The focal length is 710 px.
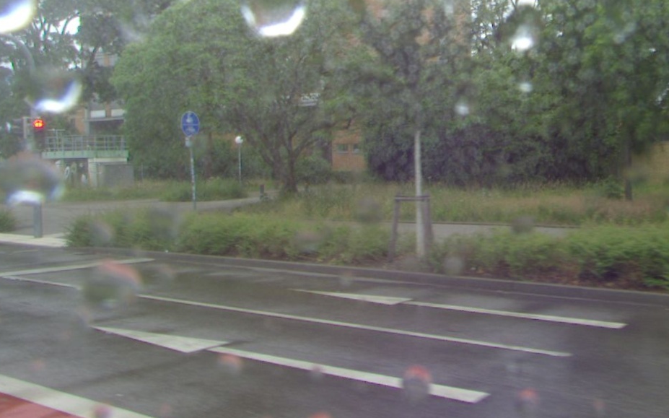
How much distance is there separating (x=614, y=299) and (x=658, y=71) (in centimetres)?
692

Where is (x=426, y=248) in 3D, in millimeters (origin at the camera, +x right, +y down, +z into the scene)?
(1495, 617, 11320)

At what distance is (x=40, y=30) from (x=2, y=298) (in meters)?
49.6

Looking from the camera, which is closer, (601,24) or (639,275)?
(639,275)

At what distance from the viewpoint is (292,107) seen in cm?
2657

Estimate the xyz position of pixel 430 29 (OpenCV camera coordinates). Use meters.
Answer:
(1.59, -2.84, 11.46)

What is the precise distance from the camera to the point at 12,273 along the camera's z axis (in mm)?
12720

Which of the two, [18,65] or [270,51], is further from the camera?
[18,65]

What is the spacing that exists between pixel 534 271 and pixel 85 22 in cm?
5974

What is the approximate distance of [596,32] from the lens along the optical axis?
13.1 m

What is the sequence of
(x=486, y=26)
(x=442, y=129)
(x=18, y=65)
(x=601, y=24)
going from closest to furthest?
(x=486, y=26), (x=601, y=24), (x=442, y=129), (x=18, y=65)

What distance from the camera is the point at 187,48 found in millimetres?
21239

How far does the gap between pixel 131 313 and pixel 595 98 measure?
1194cm

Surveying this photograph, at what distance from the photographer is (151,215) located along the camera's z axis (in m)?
16.4

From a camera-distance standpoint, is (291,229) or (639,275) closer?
(639,275)

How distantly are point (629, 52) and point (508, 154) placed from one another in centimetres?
1571

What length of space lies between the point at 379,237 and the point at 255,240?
2.75 meters

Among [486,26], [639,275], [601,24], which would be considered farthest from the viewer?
[601,24]

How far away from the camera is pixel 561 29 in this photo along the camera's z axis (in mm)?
15755

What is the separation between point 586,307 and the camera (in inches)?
340

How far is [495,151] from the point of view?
94.0 ft

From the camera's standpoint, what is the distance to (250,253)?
45.8 ft

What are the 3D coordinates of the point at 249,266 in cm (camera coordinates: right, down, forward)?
(-145, 98, 1297)
